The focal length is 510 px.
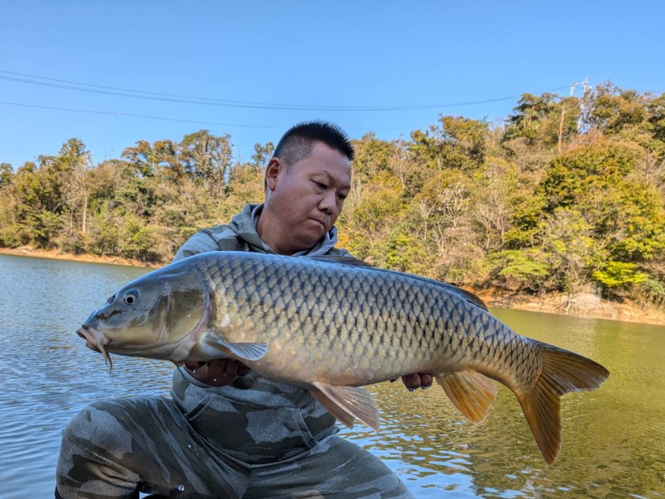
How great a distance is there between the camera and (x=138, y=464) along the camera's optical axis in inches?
86.1

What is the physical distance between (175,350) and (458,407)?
124 cm

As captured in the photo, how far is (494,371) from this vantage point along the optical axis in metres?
2.16

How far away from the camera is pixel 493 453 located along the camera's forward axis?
4.35m

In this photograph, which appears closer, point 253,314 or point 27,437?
point 253,314

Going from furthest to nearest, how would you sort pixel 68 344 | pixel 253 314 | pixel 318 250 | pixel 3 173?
pixel 3 173 → pixel 68 344 → pixel 318 250 → pixel 253 314

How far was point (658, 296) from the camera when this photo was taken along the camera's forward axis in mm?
22570

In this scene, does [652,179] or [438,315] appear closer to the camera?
[438,315]

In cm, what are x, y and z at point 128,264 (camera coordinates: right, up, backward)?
(-1706, -123, -4262)

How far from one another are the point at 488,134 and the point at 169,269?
46.8m

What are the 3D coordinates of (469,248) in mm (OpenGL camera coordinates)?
(7287, 77, -27129)

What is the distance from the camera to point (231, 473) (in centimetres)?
236

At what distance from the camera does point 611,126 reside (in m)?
41.6

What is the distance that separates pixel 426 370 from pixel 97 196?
52.7 metres

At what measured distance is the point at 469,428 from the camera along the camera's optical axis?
5.14 metres

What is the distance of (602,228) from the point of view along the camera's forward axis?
24.3m

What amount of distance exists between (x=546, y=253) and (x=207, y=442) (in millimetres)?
24452

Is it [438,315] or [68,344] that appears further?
[68,344]

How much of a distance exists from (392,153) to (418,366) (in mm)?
45353

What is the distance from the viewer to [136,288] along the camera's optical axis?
6.05 feet

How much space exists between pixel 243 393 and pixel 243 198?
42.4 meters

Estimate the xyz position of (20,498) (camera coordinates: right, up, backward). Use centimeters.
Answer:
(-170, -136, -278)

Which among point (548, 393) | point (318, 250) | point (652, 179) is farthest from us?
point (652, 179)
